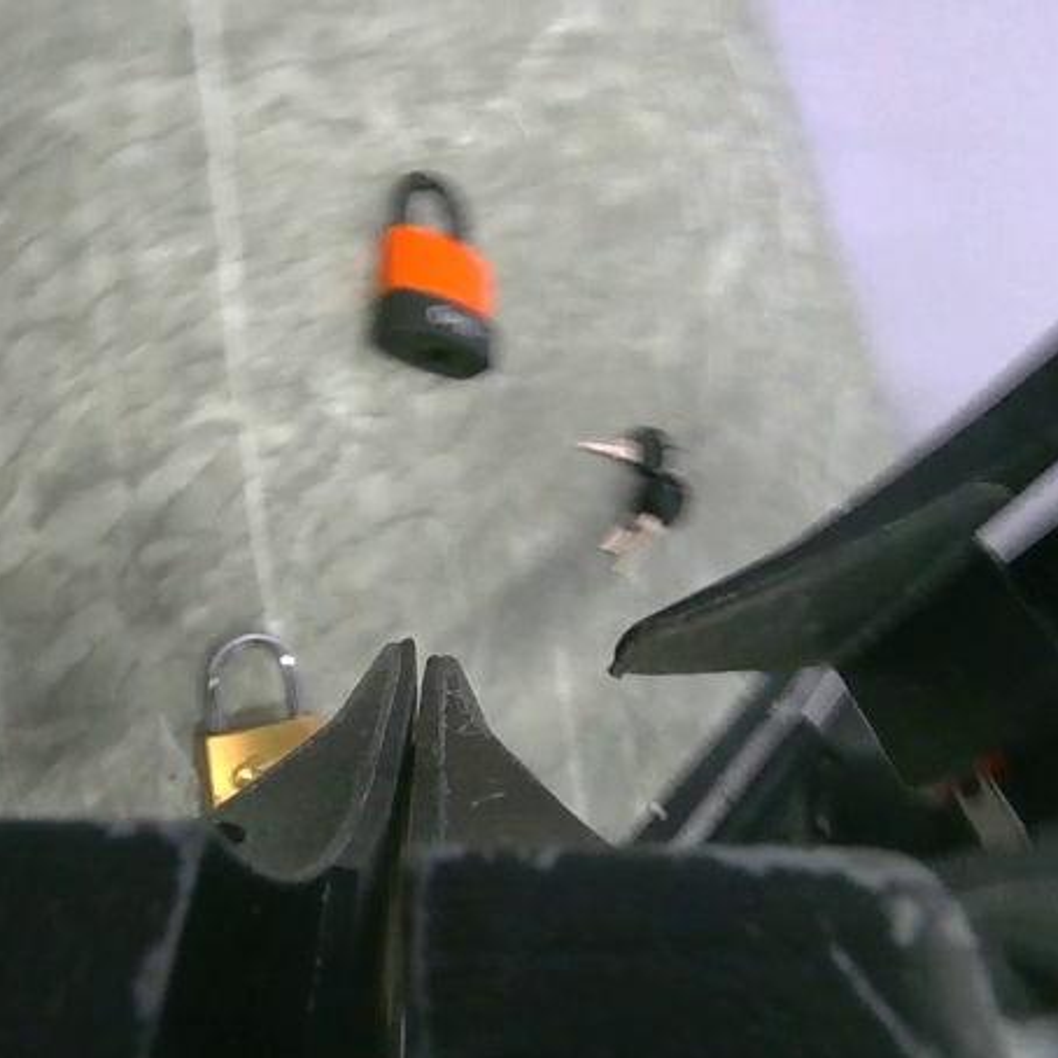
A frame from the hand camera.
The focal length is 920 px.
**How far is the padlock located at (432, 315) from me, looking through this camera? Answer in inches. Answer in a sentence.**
The distance between the lens and the padlock located at (432, 315) is 11.9in.

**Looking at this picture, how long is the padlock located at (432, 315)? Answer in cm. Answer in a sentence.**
The estimated length of the padlock located at (432, 315) is 7.4cm.

